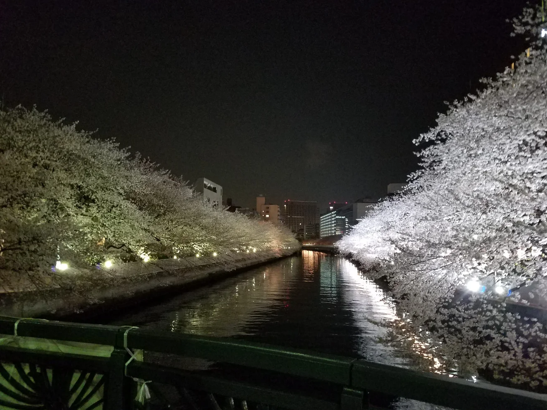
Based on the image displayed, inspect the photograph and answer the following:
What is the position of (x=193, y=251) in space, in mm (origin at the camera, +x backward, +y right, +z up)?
(-29129, -5837, -3389)

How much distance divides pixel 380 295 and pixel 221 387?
68.8 feet

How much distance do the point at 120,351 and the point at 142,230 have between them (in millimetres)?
17885

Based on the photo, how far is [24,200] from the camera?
12218 millimetres

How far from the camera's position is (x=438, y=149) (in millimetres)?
13725

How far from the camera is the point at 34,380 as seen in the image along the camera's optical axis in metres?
2.79

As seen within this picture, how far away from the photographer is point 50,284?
11679mm

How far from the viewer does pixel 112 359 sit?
8.21 feet

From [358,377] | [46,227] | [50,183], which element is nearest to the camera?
[358,377]

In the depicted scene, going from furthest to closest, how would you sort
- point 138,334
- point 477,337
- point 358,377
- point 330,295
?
1. point 330,295
2. point 477,337
3. point 138,334
4. point 358,377

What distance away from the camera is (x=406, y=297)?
46.3ft

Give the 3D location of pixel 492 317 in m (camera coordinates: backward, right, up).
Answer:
(-12.00, 6.57, -3.38)

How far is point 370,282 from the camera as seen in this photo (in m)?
28.3

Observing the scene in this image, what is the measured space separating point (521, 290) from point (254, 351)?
12972 mm

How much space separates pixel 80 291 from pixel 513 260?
38.8ft

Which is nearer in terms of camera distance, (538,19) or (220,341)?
(220,341)

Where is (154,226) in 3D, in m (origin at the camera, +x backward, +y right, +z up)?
(-21.75, -6.47, -1.17)

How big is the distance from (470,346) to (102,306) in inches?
487

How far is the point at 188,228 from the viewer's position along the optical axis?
27.2 meters

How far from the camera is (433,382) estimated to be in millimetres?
1800

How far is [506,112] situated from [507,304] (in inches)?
270

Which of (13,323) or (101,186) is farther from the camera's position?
(101,186)
